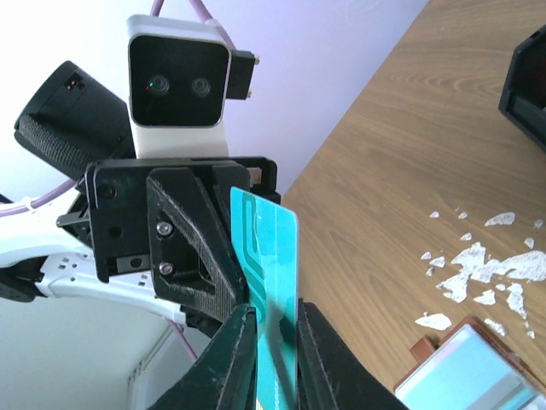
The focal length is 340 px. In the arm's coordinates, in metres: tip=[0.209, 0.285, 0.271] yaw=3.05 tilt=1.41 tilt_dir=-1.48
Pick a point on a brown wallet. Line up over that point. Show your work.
Brown wallet: pixel (421, 350)
Going straight down, the gripper lands at: (276, 321)
Error right in the picture ≈ -0.076 m (as if seen from straight overhead; perspective puts the point's pixel right of the landing spot)
Error up in the picture ≈ 0.101 m (as if seen from straight overhead; perspective puts the point's pixel below the landing spot)
Picture right, in the arm's axes = (cos(yaw), sin(yaw)) = (cos(3.05), sin(3.05)) = (-0.996, 0.091)
Picture up, in the arm's axes = (-sin(yaw), cos(yaw)) = (-0.091, -0.996)
Move = error right · picture right + error up · picture up = -0.076 · (-0.996, 0.091) + 0.101 · (-0.091, -0.996) = (0.067, -0.108) m
New position = tip + move = (0.209, 0.285) + (0.067, -0.108) = (0.276, 0.177) m
Distance to move = √(0.067² + (-0.108)²) = 0.127 m
Lined up before moving (within 0.02 m)? 0.127 ≥ 0.02, so no
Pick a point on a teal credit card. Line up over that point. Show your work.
Teal credit card: pixel (264, 226)
Going straight down, the gripper lands at: (276, 321)
Error right in the picture ≈ 0.014 m (as if seen from straight overhead; perspective puts the point's pixel left of the landing spot)
Error up in the picture ≈ 0.017 m
Picture right, in the arm's axes = (cos(yaw), sin(yaw)) = (cos(3.05), sin(3.05)) = (-0.996, 0.091)
Picture up, in the arm's axes = (-sin(yaw), cos(yaw)) = (-0.091, -0.996)
Move = error right · picture right + error up · picture up = 0.014 · (-0.996, 0.091) + 0.017 · (-0.091, -0.996) = (-0.015, -0.016) m
New position = tip + move = (0.209, 0.285) + (-0.015, -0.016) = (0.194, 0.269) m
Distance to move = √((-0.015)² + (-0.016)²) = 0.022 m
Lined up before moving (within 0.02 m)? 0.022 ≥ 0.02, so no
